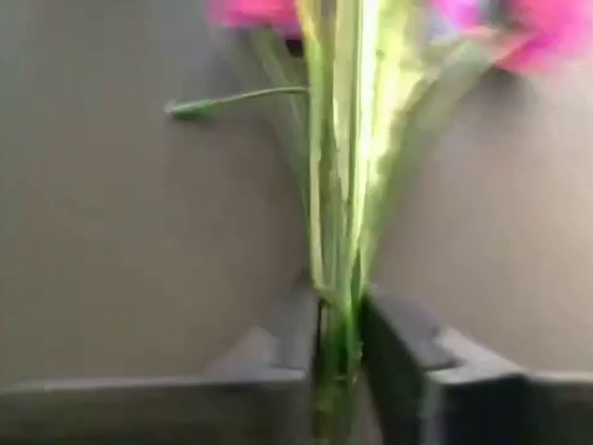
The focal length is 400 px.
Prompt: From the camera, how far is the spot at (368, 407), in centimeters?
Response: 9.2

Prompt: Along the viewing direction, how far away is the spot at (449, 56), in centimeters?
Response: 11.9

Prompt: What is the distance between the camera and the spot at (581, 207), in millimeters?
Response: 101

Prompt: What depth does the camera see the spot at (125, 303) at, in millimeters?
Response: 92

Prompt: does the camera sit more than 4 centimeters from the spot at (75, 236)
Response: Yep.

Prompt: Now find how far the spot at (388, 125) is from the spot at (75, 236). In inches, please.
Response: 3.3

